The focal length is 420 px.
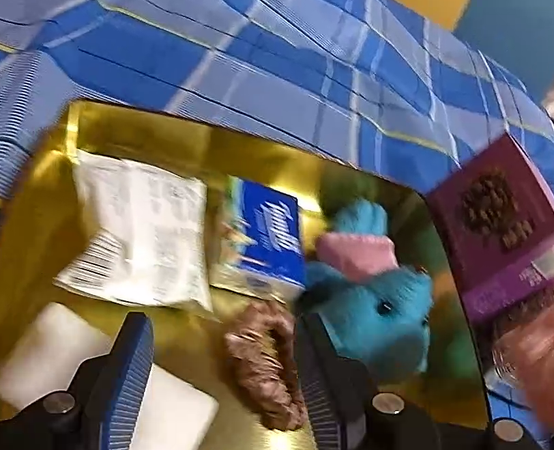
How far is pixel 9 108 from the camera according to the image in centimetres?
27.3

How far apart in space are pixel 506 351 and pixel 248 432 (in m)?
0.210

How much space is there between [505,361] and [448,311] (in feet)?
0.248

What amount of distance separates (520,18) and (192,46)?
983 mm

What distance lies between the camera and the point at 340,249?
0.280 metres

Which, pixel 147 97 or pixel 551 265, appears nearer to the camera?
pixel 551 265

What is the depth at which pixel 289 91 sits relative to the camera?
17.56 inches

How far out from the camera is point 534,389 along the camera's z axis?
255 mm

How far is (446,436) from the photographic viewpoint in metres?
0.075

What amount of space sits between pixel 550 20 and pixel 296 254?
1.178 meters

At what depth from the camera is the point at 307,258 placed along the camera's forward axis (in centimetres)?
30.0

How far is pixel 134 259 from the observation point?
0.653ft

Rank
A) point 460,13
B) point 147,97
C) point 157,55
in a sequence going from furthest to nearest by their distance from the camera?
1. point 460,13
2. point 157,55
3. point 147,97

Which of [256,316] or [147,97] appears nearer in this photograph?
[256,316]

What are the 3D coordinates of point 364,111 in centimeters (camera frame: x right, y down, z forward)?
(10.9, -13.5, 49.0)

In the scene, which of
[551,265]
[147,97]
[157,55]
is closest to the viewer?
[551,265]

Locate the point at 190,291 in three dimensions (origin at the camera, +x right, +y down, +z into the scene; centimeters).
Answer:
(-4.4, 3.4, 21.1)

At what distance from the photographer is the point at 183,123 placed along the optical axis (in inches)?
10.67

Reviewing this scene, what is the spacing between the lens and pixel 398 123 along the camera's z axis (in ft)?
1.661

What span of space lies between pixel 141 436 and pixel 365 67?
0.609m

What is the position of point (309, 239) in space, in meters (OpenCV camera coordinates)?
(0.024, 0.011, 0.313)

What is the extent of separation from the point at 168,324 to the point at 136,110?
13.9 cm

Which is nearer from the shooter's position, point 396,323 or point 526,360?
point 396,323
